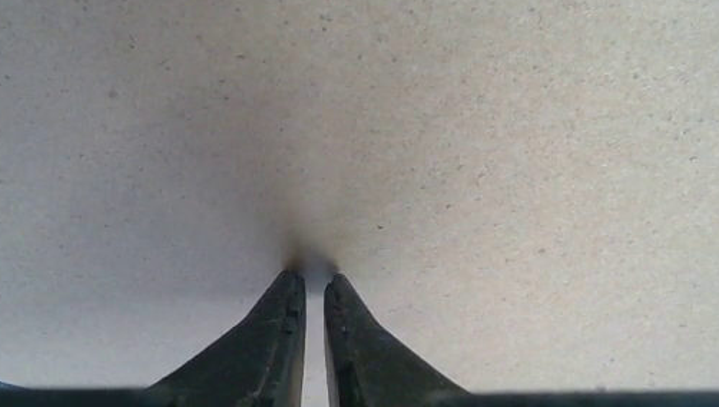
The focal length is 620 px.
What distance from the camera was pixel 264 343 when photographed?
0.315ft

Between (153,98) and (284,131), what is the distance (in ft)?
0.083

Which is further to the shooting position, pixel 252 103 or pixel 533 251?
pixel 533 251

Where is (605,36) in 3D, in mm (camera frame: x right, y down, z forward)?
(44, -30, 114)

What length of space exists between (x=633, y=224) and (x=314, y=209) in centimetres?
7.7

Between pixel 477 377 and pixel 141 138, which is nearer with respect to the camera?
pixel 141 138

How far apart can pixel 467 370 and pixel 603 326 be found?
0.042 m

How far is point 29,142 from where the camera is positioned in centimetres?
11.4

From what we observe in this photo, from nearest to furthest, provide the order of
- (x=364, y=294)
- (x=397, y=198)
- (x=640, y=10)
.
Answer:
(x=640, y=10), (x=397, y=198), (x=364, y=294)

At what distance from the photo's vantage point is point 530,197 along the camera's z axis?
0.463ft

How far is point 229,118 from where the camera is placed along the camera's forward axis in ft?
0.383

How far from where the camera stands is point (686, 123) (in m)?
0.132

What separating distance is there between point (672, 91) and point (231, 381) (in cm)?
10.1

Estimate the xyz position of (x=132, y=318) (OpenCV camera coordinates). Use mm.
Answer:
(-58, 30, 155)

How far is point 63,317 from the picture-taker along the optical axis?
15.1 centimetres

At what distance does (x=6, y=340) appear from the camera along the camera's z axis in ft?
0.510

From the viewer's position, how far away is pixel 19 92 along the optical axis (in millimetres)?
106

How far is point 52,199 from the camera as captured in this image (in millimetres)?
124

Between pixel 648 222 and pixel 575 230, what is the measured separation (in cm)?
1.8

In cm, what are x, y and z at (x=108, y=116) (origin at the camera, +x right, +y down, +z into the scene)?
(-4.7, -1.6, 11.2)

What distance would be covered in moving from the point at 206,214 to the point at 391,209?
4.1 centimetres

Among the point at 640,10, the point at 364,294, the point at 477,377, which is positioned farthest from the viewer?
the point at 477,377

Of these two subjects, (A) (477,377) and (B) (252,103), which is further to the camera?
(A) (477,377)
